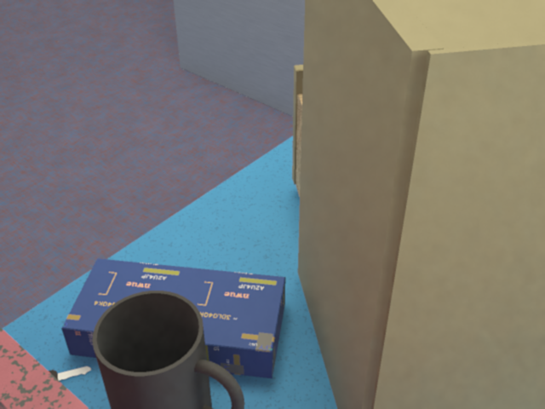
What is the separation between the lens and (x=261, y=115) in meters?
2.088

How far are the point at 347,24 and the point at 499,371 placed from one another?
258 mm

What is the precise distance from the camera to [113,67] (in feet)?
7.724

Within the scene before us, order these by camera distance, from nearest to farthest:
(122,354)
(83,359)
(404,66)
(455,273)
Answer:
(404,66)
(455,273)
(122,354)
(83,359)

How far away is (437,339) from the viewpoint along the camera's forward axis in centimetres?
40.8

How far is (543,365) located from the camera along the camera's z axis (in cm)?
44.9

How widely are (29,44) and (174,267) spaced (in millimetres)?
2190

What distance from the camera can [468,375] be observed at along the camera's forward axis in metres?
0.440

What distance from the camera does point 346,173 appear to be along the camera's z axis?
0.417 metres

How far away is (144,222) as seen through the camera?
1.674 meters

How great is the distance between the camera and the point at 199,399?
19.36 inches

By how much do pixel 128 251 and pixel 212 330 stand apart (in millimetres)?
177

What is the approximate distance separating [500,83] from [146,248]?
0.473 m

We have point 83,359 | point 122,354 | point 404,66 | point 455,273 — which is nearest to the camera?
point 404,66

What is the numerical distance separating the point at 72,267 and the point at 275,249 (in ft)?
3.259

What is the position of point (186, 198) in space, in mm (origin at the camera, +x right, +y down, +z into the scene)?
(-235, -15, 1750)

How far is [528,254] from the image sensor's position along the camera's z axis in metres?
0.372

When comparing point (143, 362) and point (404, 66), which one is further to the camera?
point (143, 362)

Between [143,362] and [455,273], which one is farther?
[143,362]

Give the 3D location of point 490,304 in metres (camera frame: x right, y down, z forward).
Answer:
(0.134, 0.062, 0.396)

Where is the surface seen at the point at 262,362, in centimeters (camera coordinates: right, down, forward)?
(-0.8, 13.4, 54.5)

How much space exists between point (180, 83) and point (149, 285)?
175.3 cm

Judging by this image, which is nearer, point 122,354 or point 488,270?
point 488,270
